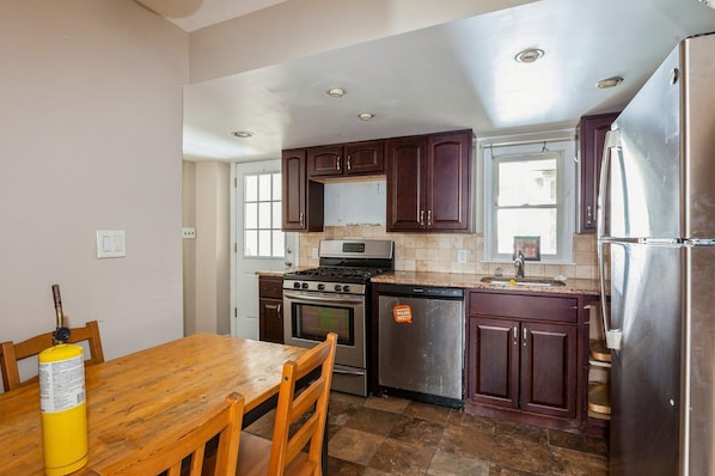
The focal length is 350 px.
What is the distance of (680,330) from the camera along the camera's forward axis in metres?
0.96

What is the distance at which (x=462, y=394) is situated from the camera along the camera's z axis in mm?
2627

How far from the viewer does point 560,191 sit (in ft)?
9.72

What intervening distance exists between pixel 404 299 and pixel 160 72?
2171mm

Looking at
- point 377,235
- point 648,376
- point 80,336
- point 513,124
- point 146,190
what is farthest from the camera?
point 377,235

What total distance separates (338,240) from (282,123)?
4.41 feet

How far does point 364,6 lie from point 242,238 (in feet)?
10.6

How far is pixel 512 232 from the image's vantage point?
3115 mm

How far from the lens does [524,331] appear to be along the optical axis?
245cm

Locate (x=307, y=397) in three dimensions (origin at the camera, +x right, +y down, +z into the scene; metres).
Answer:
(-0.16, 0.51, 1.14)

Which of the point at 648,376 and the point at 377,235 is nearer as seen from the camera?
the point at 648,376

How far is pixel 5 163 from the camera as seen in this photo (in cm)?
133

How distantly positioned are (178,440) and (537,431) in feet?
8.22

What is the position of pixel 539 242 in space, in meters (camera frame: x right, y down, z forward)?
(1.56, 0.04, 3.02)

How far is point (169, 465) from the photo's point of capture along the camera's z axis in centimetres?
67

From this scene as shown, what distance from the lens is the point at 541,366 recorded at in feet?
7.96

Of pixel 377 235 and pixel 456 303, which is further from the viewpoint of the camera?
pixel 377 235

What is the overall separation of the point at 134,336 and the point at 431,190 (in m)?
2.32

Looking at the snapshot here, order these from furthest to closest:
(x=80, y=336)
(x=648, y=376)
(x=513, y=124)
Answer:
(x=513, y=124) → (x=80, y=336) → (x=648, y=376)

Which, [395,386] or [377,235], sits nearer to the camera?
[395,386]

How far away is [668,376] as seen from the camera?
1038 millimetres

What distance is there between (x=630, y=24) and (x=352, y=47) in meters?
1.15

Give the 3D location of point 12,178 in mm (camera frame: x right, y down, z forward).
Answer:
(-1324, -227, 1351)
